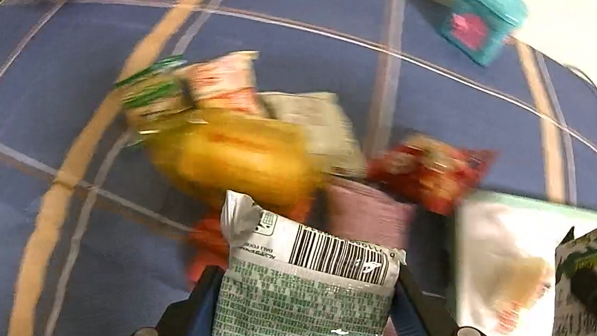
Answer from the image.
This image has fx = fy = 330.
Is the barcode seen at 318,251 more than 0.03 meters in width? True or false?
false
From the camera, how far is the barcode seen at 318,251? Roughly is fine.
approx. 0.10 meters
